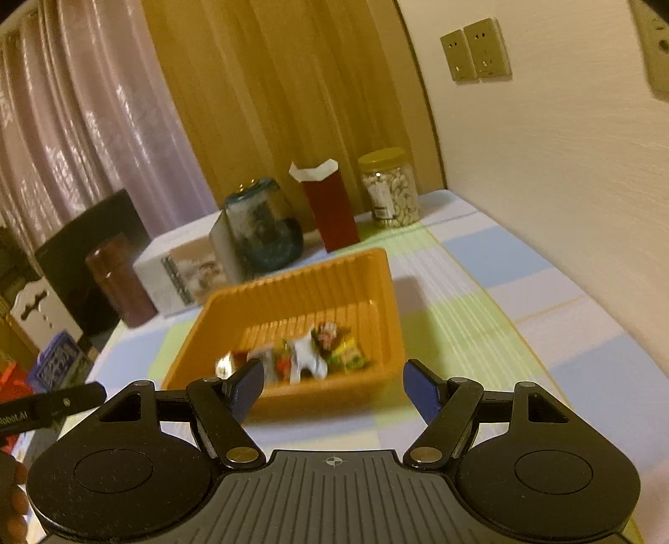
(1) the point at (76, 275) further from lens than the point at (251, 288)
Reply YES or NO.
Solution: YES
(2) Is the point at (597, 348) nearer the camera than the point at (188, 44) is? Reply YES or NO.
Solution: YES
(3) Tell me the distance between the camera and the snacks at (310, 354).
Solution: about 33.3 centimetres
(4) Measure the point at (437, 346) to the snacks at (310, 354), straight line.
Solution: about 13.8 centimetres
